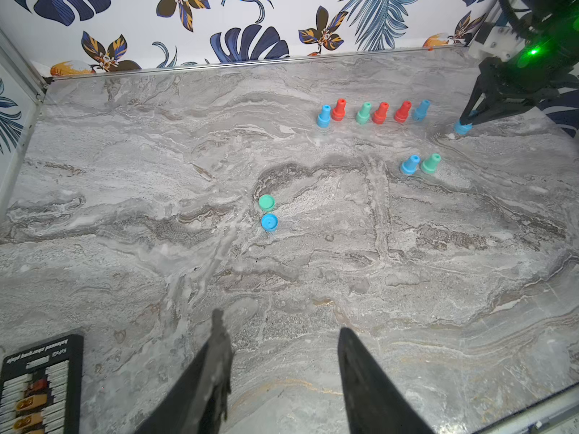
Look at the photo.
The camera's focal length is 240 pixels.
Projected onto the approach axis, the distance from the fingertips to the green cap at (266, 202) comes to 0.296 m.
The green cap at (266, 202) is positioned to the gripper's left.
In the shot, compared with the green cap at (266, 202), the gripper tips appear lower.
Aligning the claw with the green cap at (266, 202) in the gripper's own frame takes 0.029 m to the left and 0.090 m down.
